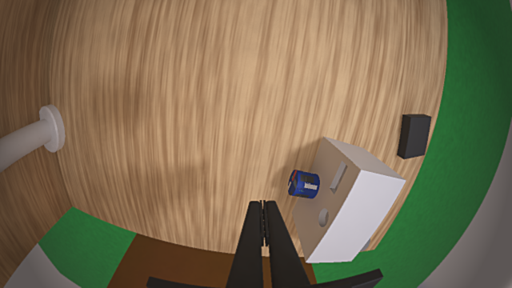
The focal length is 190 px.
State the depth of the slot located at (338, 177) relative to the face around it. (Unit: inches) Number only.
0.3
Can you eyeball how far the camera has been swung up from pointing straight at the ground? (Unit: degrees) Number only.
20
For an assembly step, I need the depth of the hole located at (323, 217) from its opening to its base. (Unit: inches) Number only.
0.3
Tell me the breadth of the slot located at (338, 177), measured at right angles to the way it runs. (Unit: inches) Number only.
0.5
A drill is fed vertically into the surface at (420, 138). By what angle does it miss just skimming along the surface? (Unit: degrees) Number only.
90
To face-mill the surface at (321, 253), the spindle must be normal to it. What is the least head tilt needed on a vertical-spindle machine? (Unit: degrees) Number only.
0
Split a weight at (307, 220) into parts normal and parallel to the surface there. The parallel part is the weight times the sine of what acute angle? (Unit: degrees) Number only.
90
